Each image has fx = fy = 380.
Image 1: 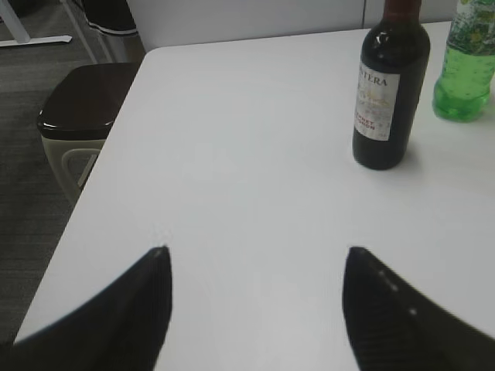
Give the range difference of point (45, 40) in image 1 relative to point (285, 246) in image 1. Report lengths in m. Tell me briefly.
I'd say 1.840 m.
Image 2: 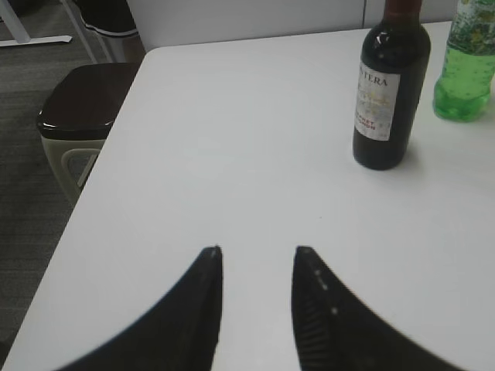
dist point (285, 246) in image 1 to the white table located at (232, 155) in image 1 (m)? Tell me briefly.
~0.156 m
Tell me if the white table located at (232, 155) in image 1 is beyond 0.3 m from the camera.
Yes.
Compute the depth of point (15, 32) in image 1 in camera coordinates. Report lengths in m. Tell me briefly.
I'd estimate 2.209 m.
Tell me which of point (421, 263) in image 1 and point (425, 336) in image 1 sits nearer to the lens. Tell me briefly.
Point (425, 336) in image 1 sits closer.
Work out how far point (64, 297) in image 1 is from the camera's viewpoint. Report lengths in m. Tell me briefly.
I'd say 0.394 m.
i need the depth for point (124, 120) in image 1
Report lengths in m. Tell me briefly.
Estimated at 0.581 m.
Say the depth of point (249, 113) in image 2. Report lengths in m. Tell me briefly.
Estimated at 0.559 m.
